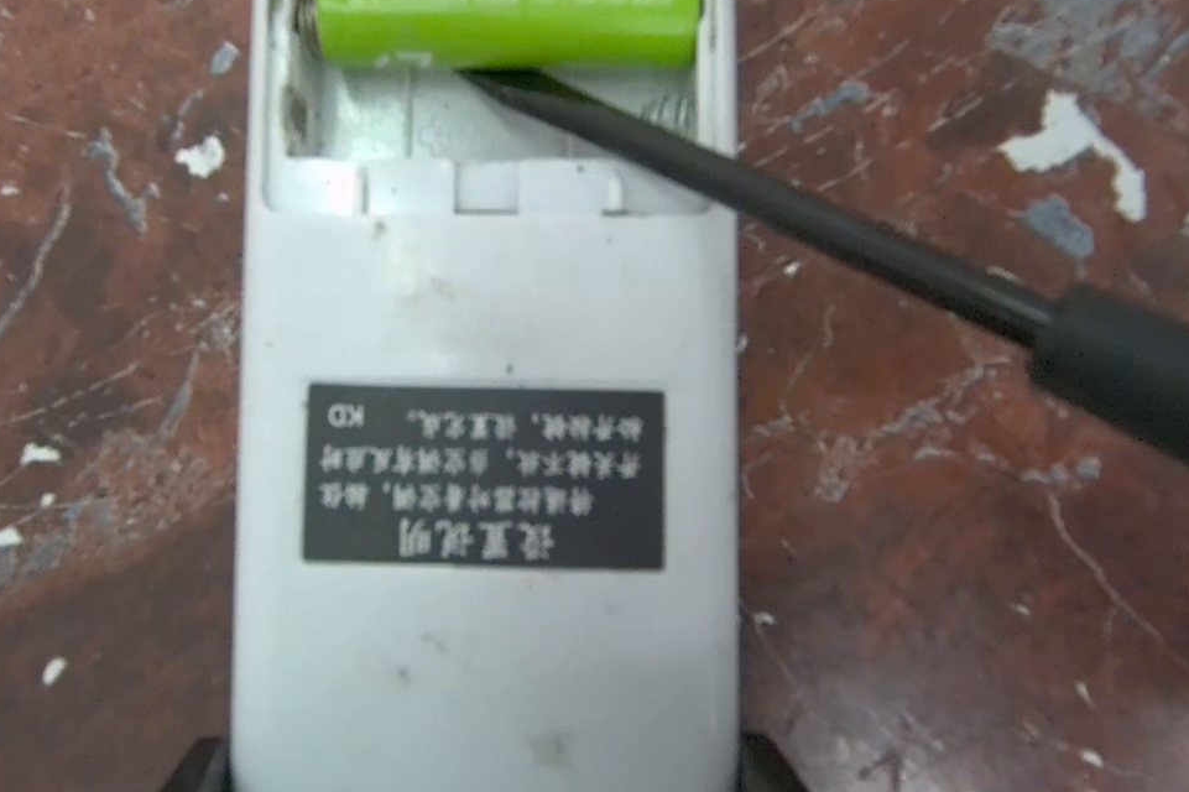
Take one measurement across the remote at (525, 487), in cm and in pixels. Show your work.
Real span ≈ 5.1 cm
Opposite edges: (236, 487), (735, 487)
Apparent span = 735 - 236 = 499 px
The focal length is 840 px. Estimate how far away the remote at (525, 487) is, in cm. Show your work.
Distance = focal length × real span / apparent span = 840 × 5.1 / 499 = 8.6 cm
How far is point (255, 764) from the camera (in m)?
0.084
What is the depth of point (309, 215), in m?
0.087
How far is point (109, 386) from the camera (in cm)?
11.0
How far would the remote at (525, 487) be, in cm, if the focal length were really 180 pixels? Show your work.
Distance = focal length × real span / apparent span = 180 × 5.1 / 499 = 1.8 cm
